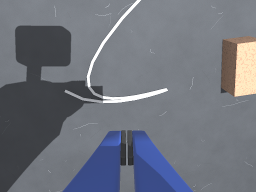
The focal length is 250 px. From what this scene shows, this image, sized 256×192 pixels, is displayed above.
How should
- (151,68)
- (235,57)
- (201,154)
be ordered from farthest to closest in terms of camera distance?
(201,154)
(151,68)
(235,57)

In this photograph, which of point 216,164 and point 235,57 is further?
point 216,164

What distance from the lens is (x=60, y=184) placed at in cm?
45.3

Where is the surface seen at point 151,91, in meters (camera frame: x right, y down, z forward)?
(0.038, -0.007, 0.410)

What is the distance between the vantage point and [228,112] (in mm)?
445

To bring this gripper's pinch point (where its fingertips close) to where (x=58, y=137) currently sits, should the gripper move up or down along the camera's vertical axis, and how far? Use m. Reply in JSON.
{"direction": "down", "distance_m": 0.051}

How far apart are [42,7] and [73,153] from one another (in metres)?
0.237

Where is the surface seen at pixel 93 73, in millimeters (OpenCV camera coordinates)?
(-53, -35, 389)

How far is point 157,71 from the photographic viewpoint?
402 millimetres

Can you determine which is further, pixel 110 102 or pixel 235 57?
pixel 110 102

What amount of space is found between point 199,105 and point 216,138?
7.9 cm

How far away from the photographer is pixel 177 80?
0.411 m

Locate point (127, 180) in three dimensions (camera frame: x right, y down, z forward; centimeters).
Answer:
(-0.1, 15.5, 46.9)

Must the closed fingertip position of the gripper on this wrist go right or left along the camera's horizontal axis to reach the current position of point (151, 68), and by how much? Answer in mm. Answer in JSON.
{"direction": "right", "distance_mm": 37}

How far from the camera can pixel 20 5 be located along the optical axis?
344 mm

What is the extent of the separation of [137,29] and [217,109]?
0.644 ft

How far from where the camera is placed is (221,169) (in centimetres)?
48.8

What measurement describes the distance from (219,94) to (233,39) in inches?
3.70

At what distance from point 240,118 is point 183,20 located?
207 mm

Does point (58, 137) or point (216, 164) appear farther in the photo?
point (216, 164)

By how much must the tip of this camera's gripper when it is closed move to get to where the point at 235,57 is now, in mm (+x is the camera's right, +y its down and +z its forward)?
(155, -74, 244)

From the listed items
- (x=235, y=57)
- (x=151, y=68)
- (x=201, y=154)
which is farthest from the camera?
(x=201, y=154)

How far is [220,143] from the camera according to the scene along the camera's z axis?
466 mm

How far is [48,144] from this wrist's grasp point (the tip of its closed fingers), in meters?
0.334

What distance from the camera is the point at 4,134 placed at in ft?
1.334

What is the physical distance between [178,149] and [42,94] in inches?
9.95

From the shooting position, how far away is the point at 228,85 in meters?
0.397
